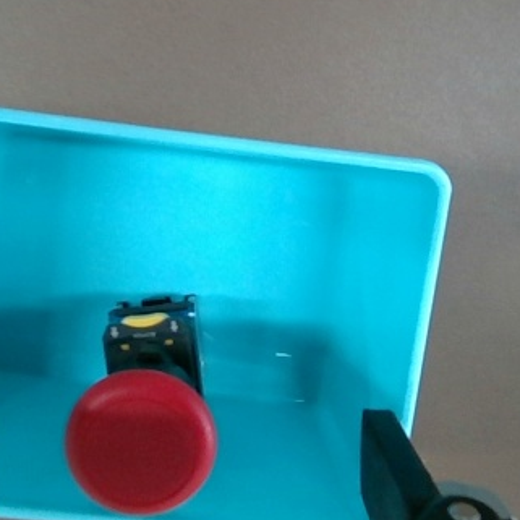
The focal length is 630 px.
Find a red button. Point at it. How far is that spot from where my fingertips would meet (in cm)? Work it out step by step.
Where the fingertips would meet: at (179, 427), depth ≈ 16.4 cm
Red button: at (140, 430), depth ≈ 15.4 cm
Ahead = object depth - fingertip depth = 15.4 - 16.4 = -1.0 cm
Right of the fingertips ≈ -0.9 cm
Down from the fingertips ≈ -0.3 cm
Total distance = sqrt(ahead^2 + right^2 + down^2) = sqrt((-1.0)^2 + (-0.9)^2 + (-0.3)^2) = 1.4 cm
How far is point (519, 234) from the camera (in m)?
0.233
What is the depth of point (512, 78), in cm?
22.7
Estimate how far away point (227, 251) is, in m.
0.230
